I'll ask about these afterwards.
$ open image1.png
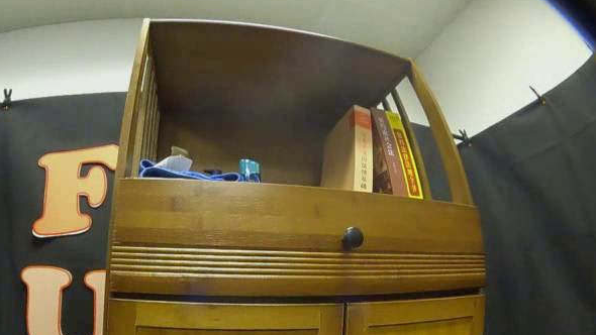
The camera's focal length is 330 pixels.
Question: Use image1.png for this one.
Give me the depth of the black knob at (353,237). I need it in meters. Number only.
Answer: 0.369

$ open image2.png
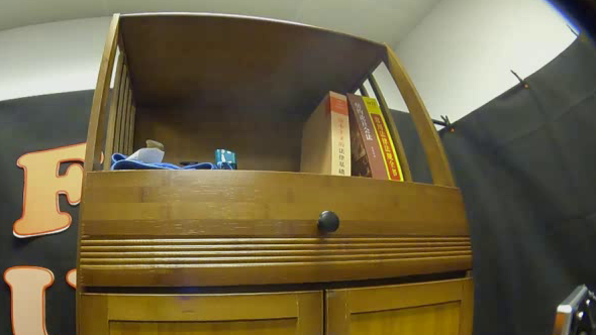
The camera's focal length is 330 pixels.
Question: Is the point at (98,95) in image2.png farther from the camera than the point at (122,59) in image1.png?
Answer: no

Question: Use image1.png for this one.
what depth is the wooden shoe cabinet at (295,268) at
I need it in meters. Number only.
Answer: 0.343

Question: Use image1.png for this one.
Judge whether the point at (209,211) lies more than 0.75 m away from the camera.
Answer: no

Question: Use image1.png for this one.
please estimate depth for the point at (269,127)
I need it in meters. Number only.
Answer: 0.890

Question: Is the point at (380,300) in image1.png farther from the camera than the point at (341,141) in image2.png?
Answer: no

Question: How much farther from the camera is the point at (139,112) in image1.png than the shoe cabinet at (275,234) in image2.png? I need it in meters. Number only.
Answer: 0.136

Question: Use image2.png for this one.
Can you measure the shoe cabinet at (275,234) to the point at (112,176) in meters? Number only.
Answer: 0.199

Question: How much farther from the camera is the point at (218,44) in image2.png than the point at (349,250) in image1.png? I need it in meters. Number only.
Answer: 0.286

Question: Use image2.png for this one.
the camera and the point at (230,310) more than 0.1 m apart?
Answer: yes

